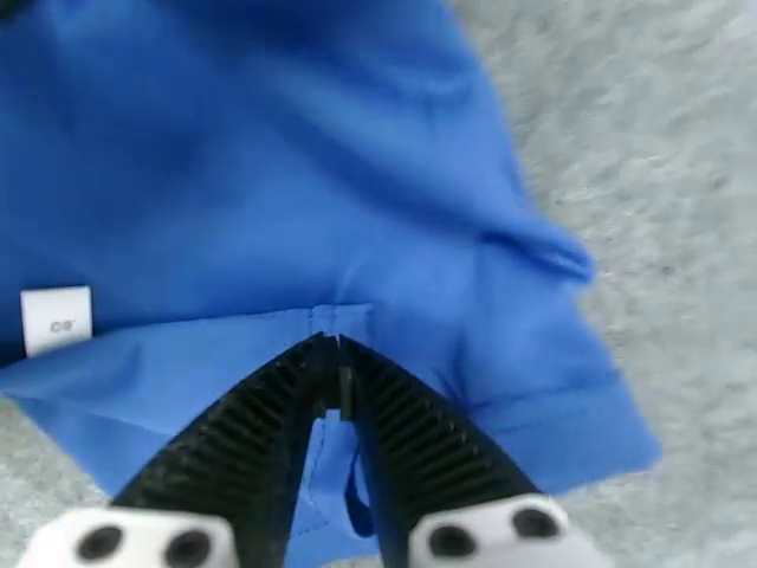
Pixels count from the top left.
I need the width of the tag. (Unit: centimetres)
about 1.9 cm

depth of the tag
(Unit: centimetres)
about 15.0 cm

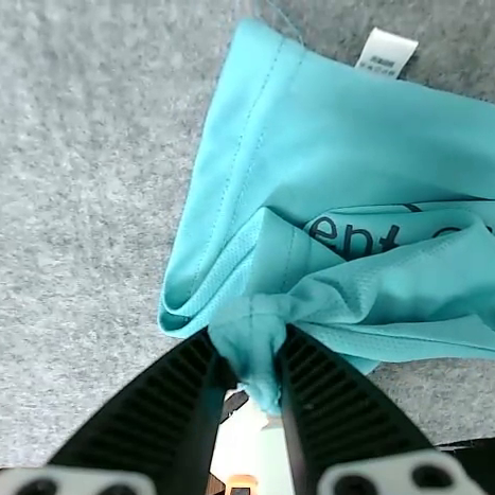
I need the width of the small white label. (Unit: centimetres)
about 1.3 cm

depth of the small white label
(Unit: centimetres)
about 13.3 cm

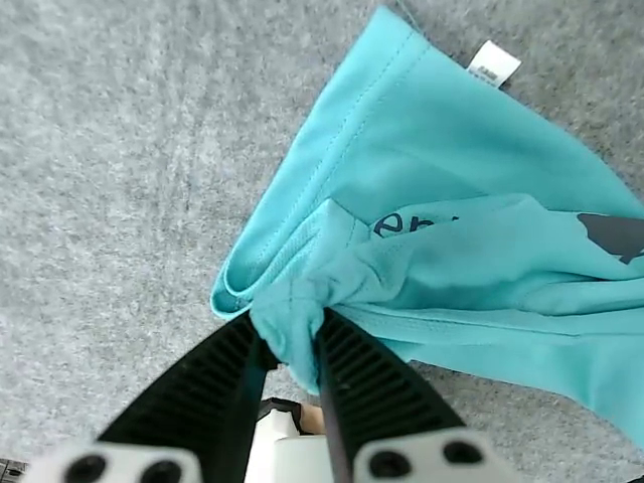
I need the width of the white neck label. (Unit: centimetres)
about 1.3 cm

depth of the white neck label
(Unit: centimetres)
about 14.4 cm

